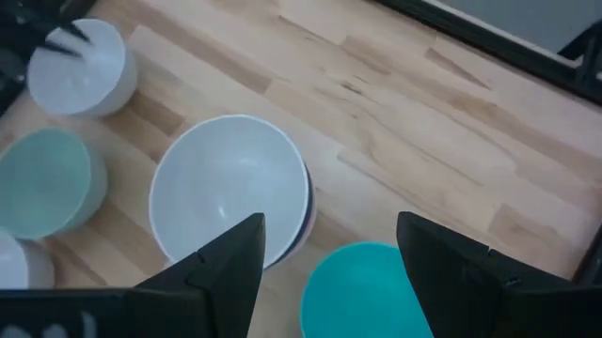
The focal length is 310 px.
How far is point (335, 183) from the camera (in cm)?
42.8
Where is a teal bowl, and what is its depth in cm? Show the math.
Pixel: (53, 172)
Opposite edges: (53, 129), (53, 233)
Size in the image = 233 - 129 = 104 px
Real size: about 14.4 cm
Distance = focal length * real size / size in the image = 310 * 14.4 / 104 = 42.9 cm
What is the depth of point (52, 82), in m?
0.461
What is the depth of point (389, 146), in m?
0.429
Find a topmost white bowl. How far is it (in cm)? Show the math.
Pixel: (82, 87)
Opposite edges: (28, 67), (135, 67)
Size in the image = 135 - 28 = 107 px
Real size: about 15.6 cm
Distance = focal length * real size / size in the image = 310 * 15.6 / 107 = 45.2 cm
